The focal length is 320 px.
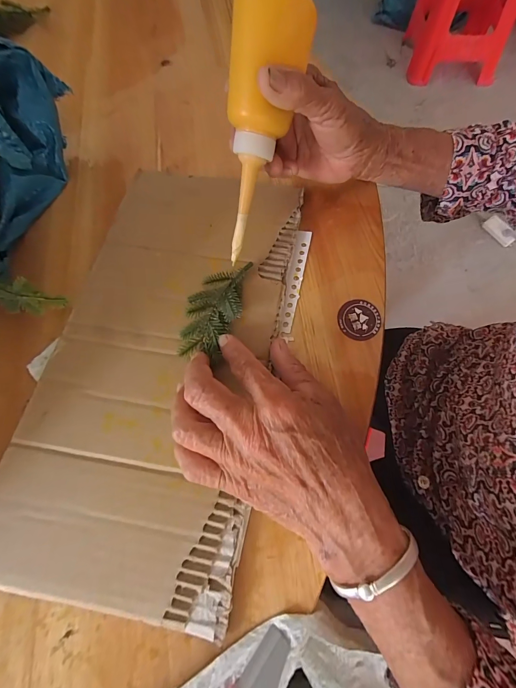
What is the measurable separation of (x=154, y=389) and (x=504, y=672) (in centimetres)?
25.7

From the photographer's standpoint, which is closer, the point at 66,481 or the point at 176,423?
the point at 176,423

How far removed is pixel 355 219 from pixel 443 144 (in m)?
0.099

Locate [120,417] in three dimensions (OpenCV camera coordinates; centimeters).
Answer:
(-9.4, 4.6, 25.3)

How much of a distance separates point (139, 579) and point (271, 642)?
85 millimetres

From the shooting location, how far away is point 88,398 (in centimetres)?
25.8

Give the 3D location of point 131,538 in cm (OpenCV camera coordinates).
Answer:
(-7.5, 11.4, 23.3)

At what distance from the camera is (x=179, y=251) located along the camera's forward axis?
0.281 m

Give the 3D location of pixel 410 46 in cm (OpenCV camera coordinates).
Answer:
(64.4, -126.5, 108.5)

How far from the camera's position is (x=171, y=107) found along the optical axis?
0.339 m

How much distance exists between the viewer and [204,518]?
0.753 feet

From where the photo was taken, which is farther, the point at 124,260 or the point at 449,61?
the point at 449,61

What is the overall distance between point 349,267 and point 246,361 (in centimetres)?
12.2

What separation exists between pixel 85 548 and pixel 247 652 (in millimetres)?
113

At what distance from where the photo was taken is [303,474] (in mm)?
192

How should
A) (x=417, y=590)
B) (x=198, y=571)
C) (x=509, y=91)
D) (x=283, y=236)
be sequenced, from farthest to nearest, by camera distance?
(x=509, y=91) → (x=283, y=236) → (x=198, y=571) → (x=417, y=590)

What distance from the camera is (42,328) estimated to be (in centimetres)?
28.6

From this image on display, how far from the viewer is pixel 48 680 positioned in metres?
0.229

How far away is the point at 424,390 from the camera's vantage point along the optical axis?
0.399 m

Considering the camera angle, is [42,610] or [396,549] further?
[42,610]

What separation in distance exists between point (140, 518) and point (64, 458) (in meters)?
0.067

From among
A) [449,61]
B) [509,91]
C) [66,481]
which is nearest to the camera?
[66,481]

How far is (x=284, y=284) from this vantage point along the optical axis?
10.36 inches
